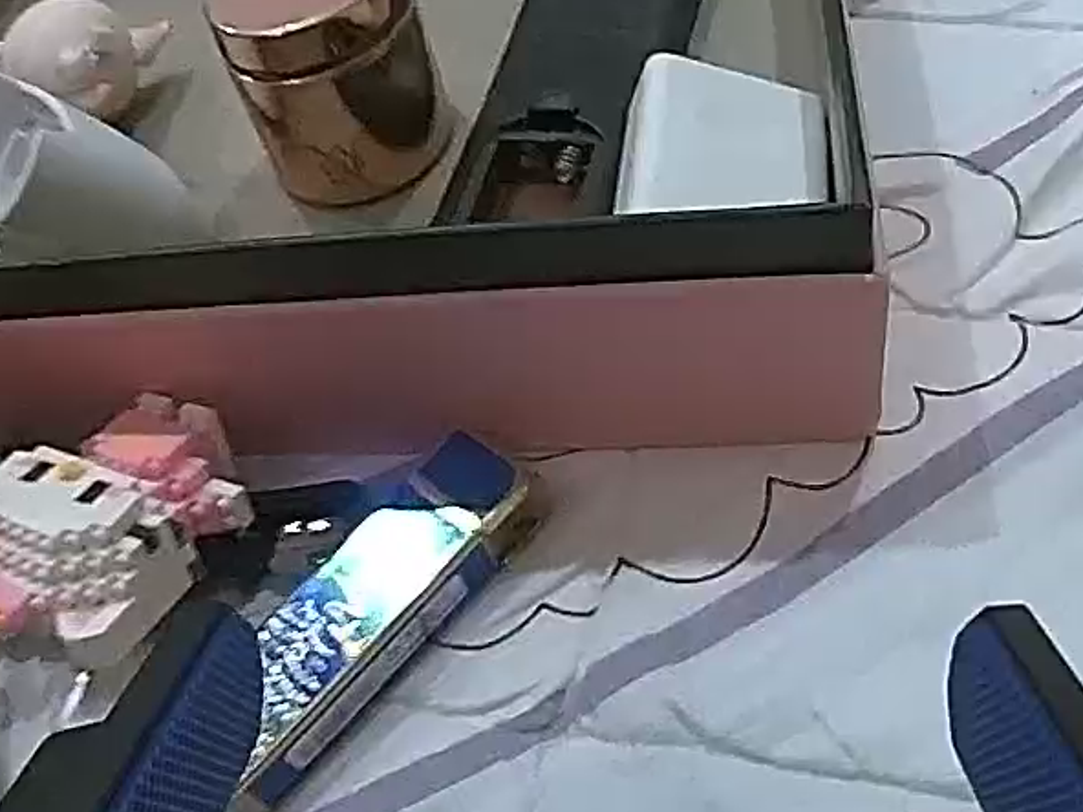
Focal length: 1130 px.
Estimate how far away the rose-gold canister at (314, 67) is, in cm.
23.6
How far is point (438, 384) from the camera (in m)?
0.189
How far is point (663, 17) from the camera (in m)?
0.255
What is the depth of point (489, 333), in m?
0.178
